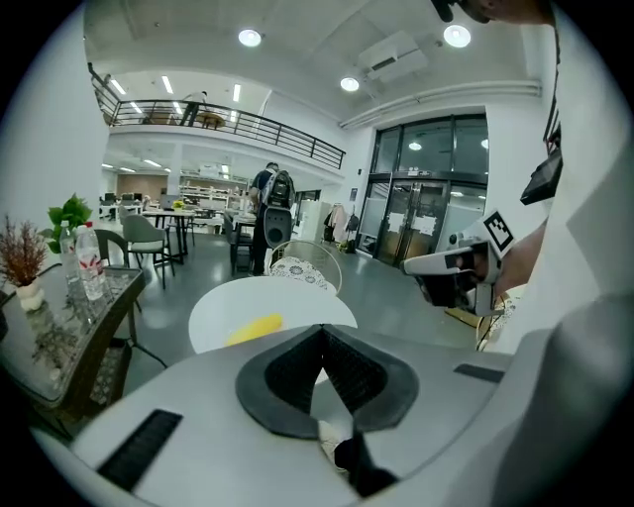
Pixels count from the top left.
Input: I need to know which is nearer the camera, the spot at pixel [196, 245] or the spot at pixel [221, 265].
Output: The spot at pixel [221, 265].
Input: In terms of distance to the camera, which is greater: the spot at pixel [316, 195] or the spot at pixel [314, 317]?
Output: The spot at pixel [316, 195].
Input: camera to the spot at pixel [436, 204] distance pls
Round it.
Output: 3.1 m.
